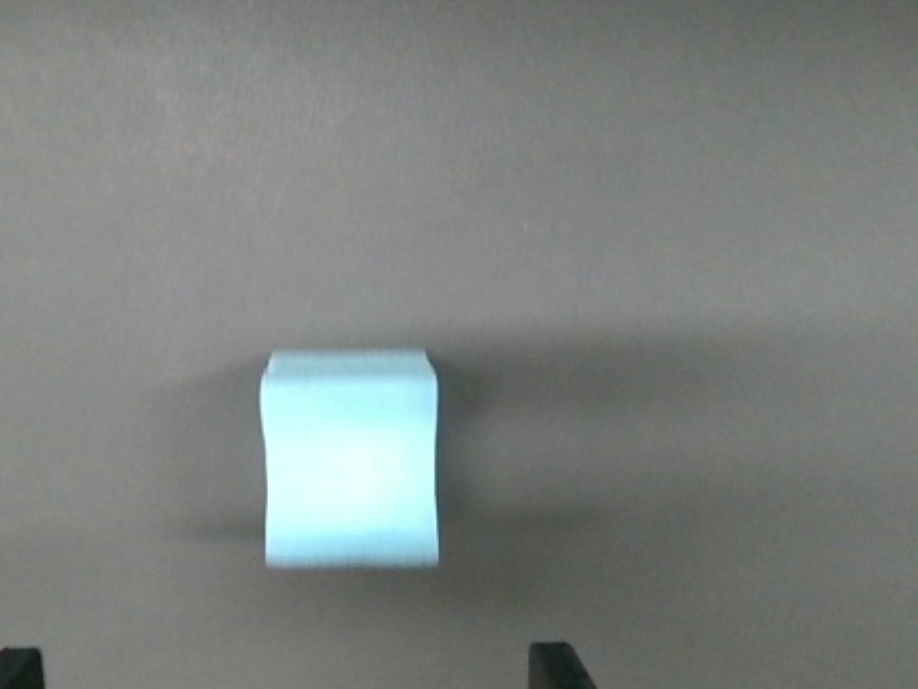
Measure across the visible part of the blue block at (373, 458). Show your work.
Real span ≈ 5.6 cm
Endpoints: (264, 458), (437, 458)
Span in the image = 437 − 264 = 173 px
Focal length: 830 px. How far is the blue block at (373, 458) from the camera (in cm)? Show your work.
Depth = focal length × real span / span in the image = 830 × 5.6 / 173 = 26.9 cm
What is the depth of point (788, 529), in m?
0.33
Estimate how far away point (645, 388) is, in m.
0.32
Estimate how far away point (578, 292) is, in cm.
31.0
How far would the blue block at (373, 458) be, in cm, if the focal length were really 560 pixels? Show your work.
Depth = focal length × real span / span in the image = 560 × 5.6 / 173 = 18.1 cm
